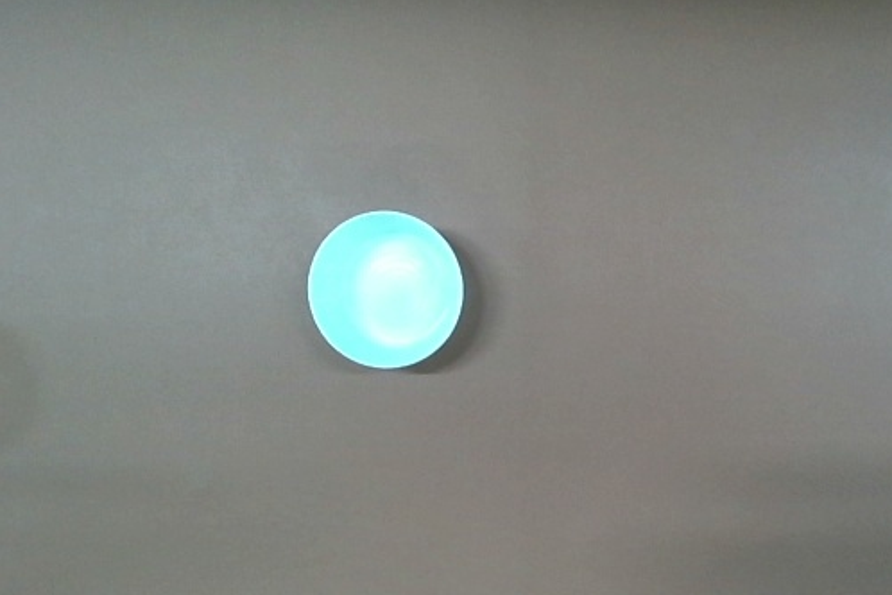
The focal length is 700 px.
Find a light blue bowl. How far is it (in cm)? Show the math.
Location: (385, 276)
Edges: (330, 233), (441, 345)
Apparent size = √((441 − 330)² + (345 − 233)²) = 158 px
Physical size ≈ 12.1 cm
Distance = focal length × physical size ÷ apparent size = 700 × 12.1 ÷ 158 = 53.6 cm
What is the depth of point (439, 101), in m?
0.558
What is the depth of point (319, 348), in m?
0.576
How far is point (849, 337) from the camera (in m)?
0.560
